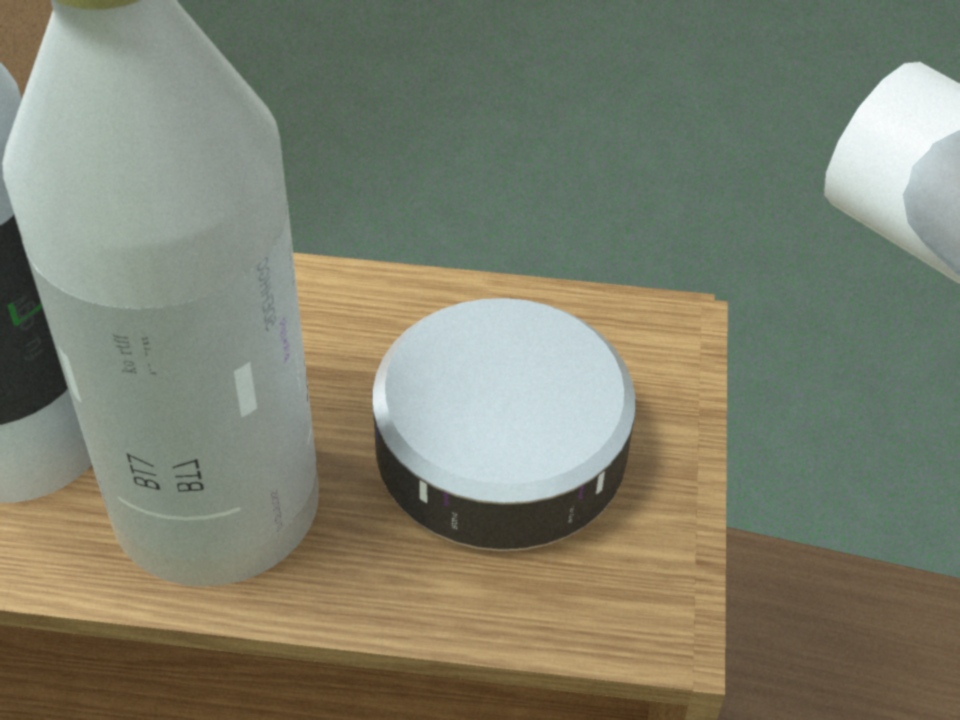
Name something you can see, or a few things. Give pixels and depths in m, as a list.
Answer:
- can (502, 423): 0.449 m

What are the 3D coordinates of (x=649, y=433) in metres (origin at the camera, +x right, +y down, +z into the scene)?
(0.058, 0.025, 0.492)

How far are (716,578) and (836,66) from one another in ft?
7.105

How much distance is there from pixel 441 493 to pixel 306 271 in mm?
136

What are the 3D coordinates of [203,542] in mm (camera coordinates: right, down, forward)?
(-83, 55, 430)

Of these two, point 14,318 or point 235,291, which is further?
point 14,318

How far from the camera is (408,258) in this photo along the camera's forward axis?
7.040 ft

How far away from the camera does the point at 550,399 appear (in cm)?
45.6

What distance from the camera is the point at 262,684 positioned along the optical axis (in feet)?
1.927

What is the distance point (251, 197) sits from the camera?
34.6cm

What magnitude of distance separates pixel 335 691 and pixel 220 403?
236 millimetres

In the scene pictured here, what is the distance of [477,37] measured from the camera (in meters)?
2.503

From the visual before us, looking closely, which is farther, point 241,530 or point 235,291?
point 241,530

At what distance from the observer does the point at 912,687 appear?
30.10 inches

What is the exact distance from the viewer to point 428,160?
2.290 m

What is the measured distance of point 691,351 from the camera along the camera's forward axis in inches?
20.36

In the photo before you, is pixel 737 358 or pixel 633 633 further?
pixel 737 358

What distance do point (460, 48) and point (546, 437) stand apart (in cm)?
211.3
